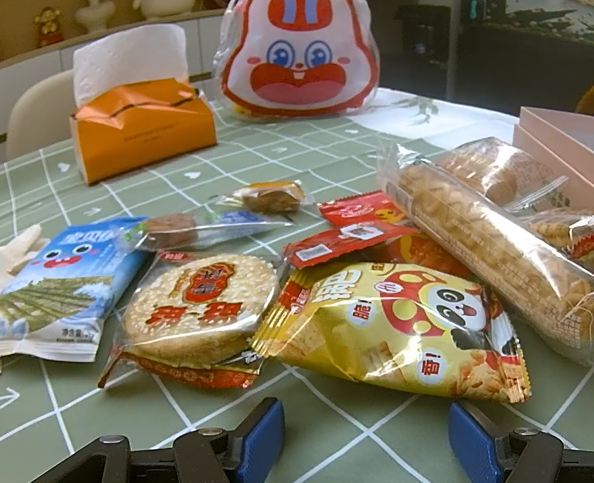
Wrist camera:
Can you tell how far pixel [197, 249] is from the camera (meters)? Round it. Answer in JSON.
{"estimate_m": 0.28}
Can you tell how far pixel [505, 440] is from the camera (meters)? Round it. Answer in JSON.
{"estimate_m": 0.09}
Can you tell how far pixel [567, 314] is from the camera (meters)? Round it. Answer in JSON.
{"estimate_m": 0.15}
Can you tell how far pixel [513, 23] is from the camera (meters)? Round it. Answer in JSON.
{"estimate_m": 1.98}
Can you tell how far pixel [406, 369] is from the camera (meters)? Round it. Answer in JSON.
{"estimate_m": 0.15}
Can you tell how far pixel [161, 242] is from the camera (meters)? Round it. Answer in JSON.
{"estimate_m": 0.27}
